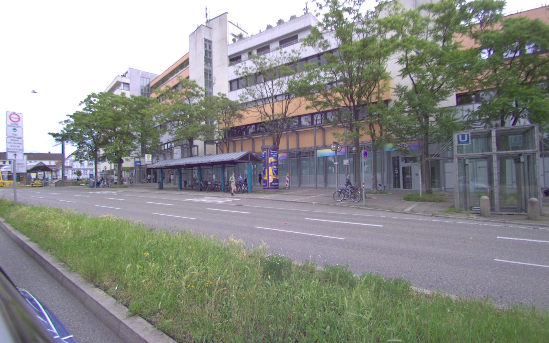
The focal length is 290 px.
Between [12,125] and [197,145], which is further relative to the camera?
[197,145]

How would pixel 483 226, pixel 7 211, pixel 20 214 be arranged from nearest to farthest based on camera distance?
pixel 20 214 → pixel 483 226 → pixel 7 211

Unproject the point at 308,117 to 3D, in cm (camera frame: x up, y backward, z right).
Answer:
(648, -3597, 487)

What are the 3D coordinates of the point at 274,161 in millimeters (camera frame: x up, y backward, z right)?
(759, -25278, 425)

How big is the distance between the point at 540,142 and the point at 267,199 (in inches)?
588

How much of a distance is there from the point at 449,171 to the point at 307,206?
51.4ft

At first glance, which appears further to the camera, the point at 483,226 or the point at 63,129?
the point at 63,129

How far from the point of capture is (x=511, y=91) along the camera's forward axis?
13.2 m

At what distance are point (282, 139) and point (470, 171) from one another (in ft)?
77.7

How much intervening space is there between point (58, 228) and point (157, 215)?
6183 millimetres

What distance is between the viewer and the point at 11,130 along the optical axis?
12.0 meters

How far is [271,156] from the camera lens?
25.2 metres

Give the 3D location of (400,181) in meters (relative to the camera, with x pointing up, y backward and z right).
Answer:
(-1.23, -31.77, 14.50)

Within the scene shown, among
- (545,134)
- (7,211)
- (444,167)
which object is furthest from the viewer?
(444,167)

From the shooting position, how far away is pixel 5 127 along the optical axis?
1181cm

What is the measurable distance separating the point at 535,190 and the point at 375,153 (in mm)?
12547

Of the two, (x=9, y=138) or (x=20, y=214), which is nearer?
(x=20, y=214)

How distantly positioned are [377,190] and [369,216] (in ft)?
38.9

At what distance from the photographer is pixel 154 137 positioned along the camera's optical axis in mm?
35580

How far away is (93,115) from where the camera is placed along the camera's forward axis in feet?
123

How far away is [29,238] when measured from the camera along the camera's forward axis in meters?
6.15

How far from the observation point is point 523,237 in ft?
25.1

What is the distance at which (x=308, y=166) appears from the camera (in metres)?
32.9
